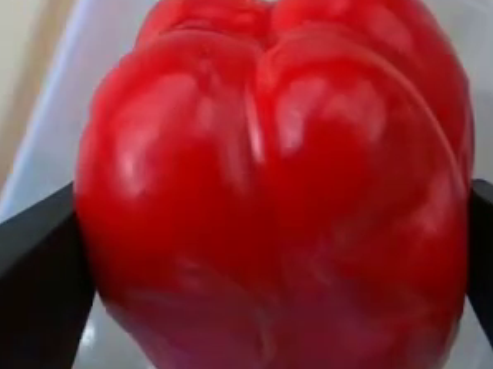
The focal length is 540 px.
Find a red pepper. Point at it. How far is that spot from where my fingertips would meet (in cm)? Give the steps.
Where the fingertips would meet: pixel (279, 200), depth ≈ 11.0 cm
Red pepper: pixel (275, 181), depth ≈ 7.6 cm
Ahead = object depth - fingertip depth = 7.6 - 11.0 = -3.4 cm
Right of the fingertips ≈ -0.4 cm
Down from the fingertips ≈ -0.9 cm
Total distance = √(ahead² + right² + down²) = √((-3.4)² + (-0.4)² + (-0.9)²) = 3.5 cm
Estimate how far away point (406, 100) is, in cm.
8.0
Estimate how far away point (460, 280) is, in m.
0.087
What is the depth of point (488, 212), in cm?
9.0
